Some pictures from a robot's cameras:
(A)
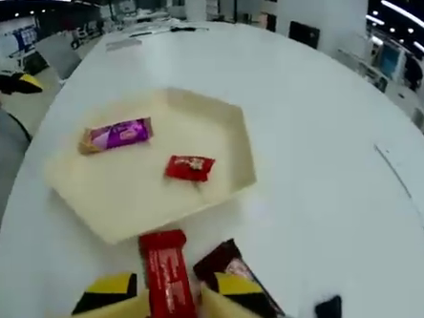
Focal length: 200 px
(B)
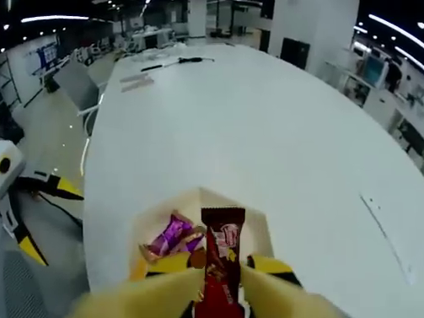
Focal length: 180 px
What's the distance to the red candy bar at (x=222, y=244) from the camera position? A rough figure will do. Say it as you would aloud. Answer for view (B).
ten centimetres
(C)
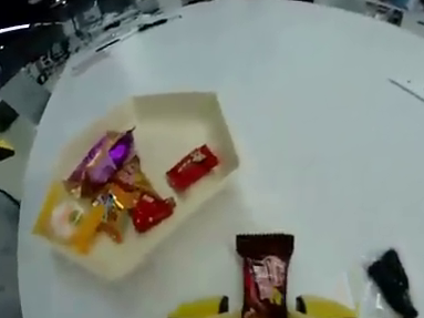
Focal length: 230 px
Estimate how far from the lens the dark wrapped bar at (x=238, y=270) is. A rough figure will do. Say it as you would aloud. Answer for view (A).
twelve centimetres
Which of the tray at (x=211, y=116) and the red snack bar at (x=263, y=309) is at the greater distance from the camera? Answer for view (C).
the tray
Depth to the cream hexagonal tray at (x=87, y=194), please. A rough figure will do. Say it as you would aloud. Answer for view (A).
sixteen centimetres
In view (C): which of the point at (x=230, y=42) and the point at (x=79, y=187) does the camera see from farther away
the point at (x=230, y=42)
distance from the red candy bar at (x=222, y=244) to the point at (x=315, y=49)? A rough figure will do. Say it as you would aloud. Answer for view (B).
two hundred eighty-two centimetres
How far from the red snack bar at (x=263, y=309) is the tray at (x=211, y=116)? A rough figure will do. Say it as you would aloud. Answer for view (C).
eighteen centimetres
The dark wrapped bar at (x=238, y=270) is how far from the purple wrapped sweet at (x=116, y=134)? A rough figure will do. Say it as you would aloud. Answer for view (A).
eighteen centimetres
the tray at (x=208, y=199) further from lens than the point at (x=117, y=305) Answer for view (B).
yes
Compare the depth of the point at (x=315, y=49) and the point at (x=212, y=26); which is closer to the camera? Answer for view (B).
the point at (x=315, y=49)
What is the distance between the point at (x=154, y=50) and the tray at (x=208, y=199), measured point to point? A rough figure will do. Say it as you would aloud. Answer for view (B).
one hundred twenty-eight centimetres
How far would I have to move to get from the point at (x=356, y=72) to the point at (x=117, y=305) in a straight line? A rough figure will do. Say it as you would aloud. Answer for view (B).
two hundred seventy-five centimetres
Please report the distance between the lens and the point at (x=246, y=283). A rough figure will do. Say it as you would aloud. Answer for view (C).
ten centimetres
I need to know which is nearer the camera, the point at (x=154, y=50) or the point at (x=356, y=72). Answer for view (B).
the point at (x=154, y=50)
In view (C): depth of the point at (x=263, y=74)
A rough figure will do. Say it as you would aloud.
thirty-three centimetres
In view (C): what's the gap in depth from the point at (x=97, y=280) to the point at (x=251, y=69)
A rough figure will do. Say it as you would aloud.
nineteen centimetres
